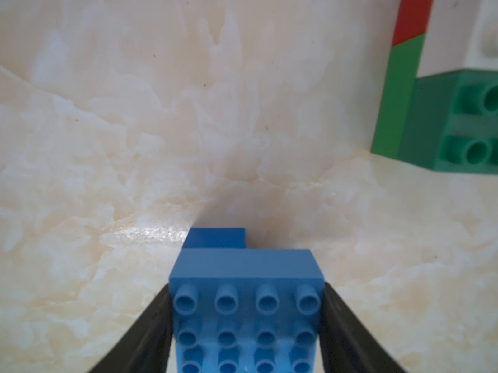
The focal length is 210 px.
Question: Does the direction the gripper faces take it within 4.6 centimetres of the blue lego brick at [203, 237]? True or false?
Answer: True.

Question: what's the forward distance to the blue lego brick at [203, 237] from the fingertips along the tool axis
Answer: The axial distance from the jaws to the blue lego brick at [203, 237] is 2.2 centimetres.

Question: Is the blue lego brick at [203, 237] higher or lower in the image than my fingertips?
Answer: The blue lego brick at [203, 237] is higher in the image.

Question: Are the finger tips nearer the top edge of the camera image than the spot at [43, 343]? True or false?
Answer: True.

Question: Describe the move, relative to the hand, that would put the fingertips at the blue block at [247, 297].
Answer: The end effector reaches the blue block at [247, 297] with its fingertips after moving 0.0 centimetres to the left, 1.4 centimetres up and 0.9 centimetres back.

